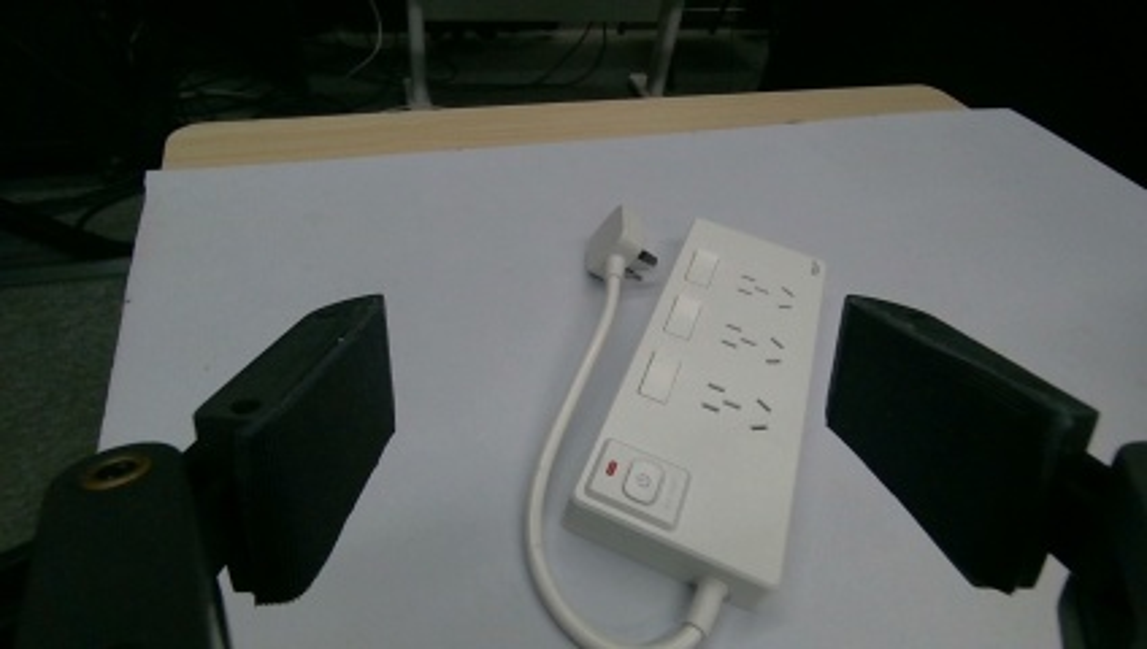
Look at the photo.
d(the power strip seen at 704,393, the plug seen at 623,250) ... 10.0 cm.
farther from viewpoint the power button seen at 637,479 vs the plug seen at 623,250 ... The plug.
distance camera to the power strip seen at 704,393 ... 27.7 cm.
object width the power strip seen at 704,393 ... 8.5 cm.
